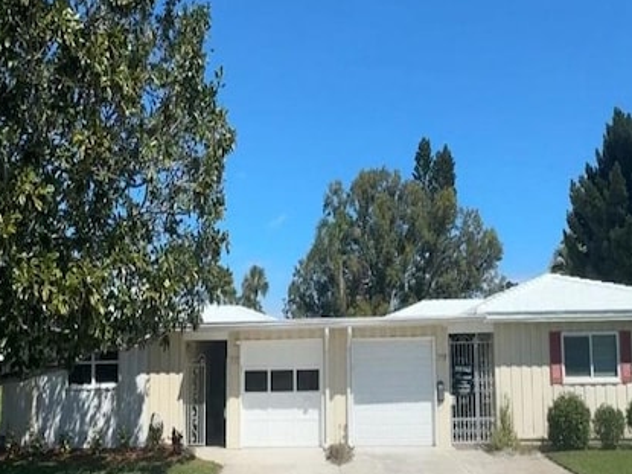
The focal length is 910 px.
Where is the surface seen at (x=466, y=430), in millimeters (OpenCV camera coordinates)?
(3183, 4088, 19789)

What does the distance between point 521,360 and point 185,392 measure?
7.18m

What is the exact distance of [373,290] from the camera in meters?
49.3

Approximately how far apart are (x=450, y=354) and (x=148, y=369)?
21.5 ft

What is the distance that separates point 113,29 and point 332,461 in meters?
9.95

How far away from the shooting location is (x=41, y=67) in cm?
1078

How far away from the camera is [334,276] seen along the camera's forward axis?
49.8m

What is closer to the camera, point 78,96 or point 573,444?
point 78,96

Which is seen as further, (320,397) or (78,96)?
(320,397)

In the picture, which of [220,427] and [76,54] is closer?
[76,54]

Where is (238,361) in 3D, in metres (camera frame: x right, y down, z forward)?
(-1.71, 2.73, 20.15)

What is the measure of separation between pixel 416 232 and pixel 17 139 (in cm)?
3893

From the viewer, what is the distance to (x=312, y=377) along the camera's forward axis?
20.1m

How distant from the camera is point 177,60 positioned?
12829 mm

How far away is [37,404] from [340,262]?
2983 cm

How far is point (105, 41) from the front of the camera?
1081 cm

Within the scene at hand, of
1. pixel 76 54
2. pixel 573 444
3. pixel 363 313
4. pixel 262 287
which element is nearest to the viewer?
pixel 76 54

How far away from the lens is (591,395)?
19222mm

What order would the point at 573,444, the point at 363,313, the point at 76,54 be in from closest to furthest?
the point at 76,54
the point at 573,444
the point at 363,313

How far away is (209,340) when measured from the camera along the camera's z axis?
2089cm

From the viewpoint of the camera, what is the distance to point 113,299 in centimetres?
1131

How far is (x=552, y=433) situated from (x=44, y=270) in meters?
12.3

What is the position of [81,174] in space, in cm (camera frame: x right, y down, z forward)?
(-290, -77, 1115)
